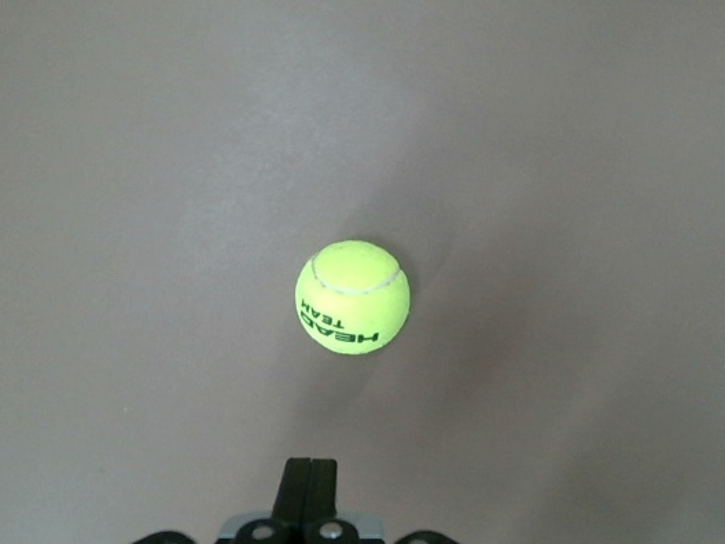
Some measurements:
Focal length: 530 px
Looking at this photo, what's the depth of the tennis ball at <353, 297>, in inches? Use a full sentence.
Looking through the camera, the tennis ball at <353, 297> is about 11.3 in away.

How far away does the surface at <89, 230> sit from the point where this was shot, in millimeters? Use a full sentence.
The depth of the surface at <89, 230> is 334 mm.

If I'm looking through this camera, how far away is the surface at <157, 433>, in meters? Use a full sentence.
Along the camera's viewing axis, the surface at <157, 433> is 0.345 m out.

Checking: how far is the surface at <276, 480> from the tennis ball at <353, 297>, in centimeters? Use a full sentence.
The Euclidean distance from the surface at <276, 480> to the tennis ball at <353, 297> measures 15.1 cm.

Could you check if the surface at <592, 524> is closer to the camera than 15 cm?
Nope.

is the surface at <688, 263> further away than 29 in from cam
Nope.

